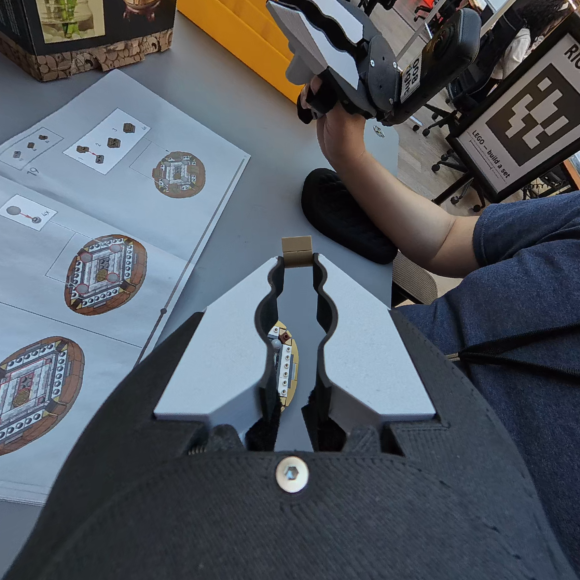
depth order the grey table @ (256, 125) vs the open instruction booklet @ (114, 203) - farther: The grey table
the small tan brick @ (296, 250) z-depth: 5.8 in
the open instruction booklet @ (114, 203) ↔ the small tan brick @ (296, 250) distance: 8.4 in
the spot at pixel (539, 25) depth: 81.1 in
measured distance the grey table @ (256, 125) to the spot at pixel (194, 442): 17.8 in
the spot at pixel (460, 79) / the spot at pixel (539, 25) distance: 23.4 in
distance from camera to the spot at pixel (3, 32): 9.8 in
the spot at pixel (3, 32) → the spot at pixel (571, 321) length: 22.6 in
